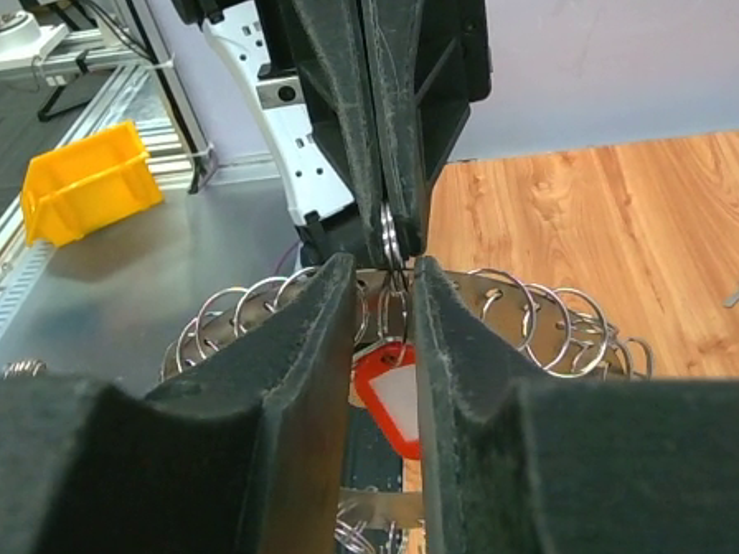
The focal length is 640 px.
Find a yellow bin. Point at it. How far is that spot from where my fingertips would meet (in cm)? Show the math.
Where the fingertips would meet: pixel (382, 271), depth ≈ 14.9 cm
Yellow bin: pixel (88, 183), depth ≈ 80.7 cm
Ahead = object depth - fingertip depth = 80.7 - 14.9 = 65.8 cm
Right of the fingertips ≈ -40.1 cm
Down from the fingertips ≈ -2.4 cm
Total distance = √(ahead² + right² + down²) = √(65.8² + (-40.1)² + (-2.4)²) = 77.1 cm
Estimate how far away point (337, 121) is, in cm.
20.0
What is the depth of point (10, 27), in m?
1.28
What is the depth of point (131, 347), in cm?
68.2
